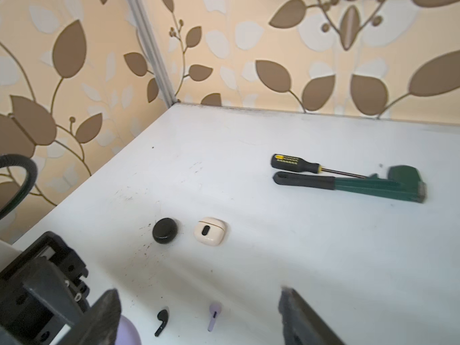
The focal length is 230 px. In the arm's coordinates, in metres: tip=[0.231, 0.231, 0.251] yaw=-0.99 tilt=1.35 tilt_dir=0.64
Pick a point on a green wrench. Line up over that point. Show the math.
Green wrench: pixel (375, 185)
Spot straight below the gripper: below the picture
Offset right in the picture ≈ 0.239 m
Offset up in the picture ≈ 0.228 m
Picture right, in the arm's axes = (cos(yaw), sin(yaw)) = (cos(-0.99), sin(-0.99)) = (0.549, -0.836)
Picture up, in the arm's axes = (-sin(yaw), cos(yaw)) = (0.836, 0.549)
Move = offset right × picture right + offset up × picture up = 0.239 × (0.549, -0.836) + 0.228 × (0.836, 0.549) = (0.322, -0.075) m
Target = tip + move = (0.231, 0.231) + (0.322, -0.075) = (0.553, 0.156) m
Distance to move = √(0.322² + (-0.075)²) = 0.331 m
Already lined up (within 0.02 m)? 0.331 ≥ 0.02, so no
